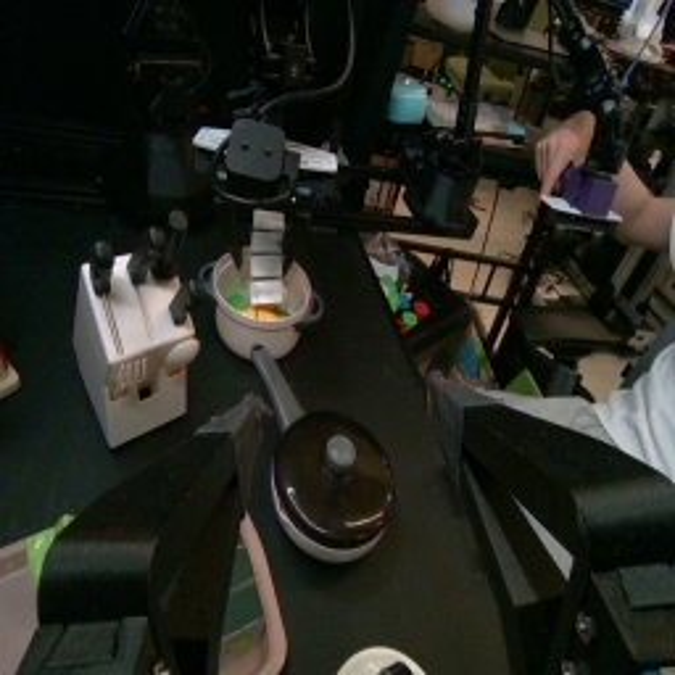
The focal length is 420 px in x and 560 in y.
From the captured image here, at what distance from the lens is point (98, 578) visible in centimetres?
6.9

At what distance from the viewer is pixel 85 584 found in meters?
0.07

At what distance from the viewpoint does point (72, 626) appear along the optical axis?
0.07 meters

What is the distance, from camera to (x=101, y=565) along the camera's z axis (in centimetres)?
6.9

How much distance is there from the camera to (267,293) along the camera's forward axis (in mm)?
520
